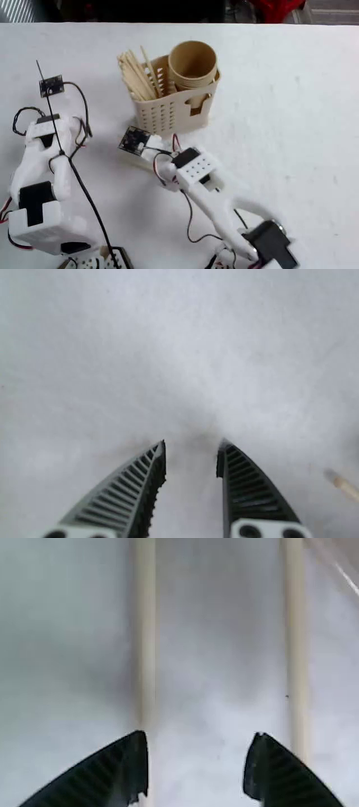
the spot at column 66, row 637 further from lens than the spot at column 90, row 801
yes
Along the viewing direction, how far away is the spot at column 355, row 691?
0.169 m
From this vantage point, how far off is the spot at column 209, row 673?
0.158 m
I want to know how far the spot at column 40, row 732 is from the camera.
0.152 m
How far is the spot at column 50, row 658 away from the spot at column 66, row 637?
0.009 m
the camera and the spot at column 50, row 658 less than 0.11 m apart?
no
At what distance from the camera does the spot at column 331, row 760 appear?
0.174 m
